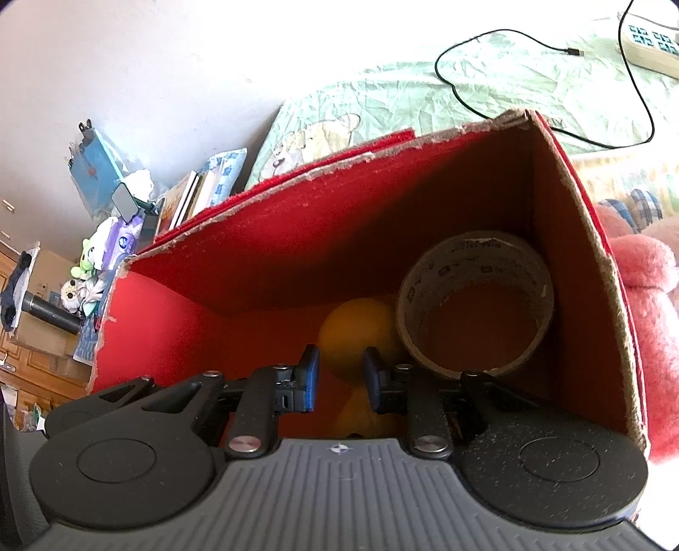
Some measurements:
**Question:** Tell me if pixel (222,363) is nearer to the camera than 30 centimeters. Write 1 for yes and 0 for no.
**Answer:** 1

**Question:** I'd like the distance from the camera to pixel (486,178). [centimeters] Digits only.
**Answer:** 11.7

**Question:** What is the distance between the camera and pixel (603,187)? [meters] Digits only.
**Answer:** 0.171

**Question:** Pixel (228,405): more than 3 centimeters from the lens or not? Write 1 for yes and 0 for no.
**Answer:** 1

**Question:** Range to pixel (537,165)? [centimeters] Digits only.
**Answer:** 9.7

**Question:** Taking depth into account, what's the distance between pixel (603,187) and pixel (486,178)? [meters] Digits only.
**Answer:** 0.154

